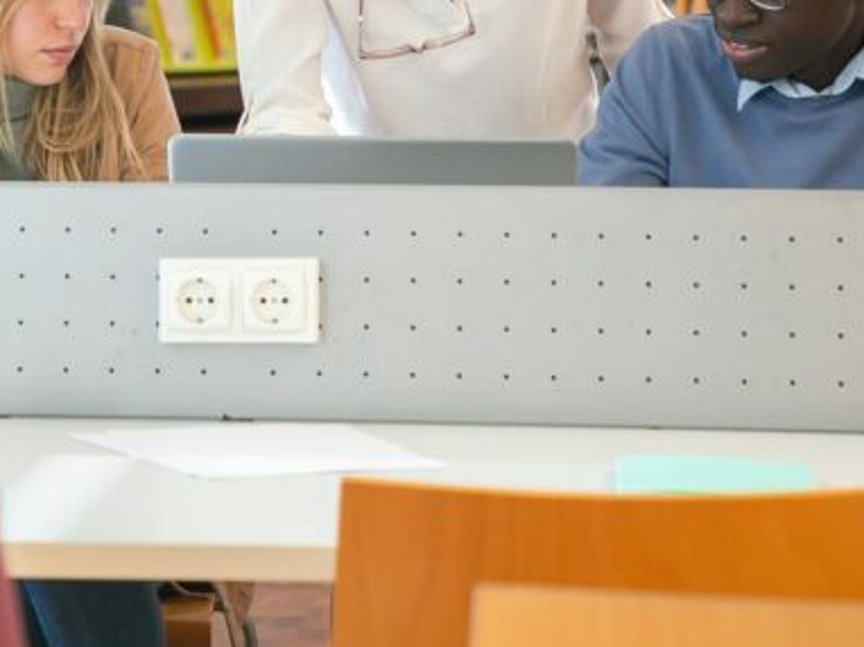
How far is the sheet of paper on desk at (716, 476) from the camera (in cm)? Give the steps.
Edges: (611, 475), (814, 475)
Actual size ~ 16.8 cm
Size in pixels = 814 - 611 = 203 px
Focal length ~ 2740 px
Depth = focal length * actual size / size in pixels = 2740 * 16.8 / 203 = 226.8 cm
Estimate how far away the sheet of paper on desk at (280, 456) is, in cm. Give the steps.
Edges: (77, 437), (439, 462)
Actual size ~ 32.4 cm
Size in pixels = sqrt((439 - 77)**2 + (462 - 437)**2) = 363 px
Depth = focal length * actual size / size in pixels = 2740 * 32.4 / 363 = 244.6 cm
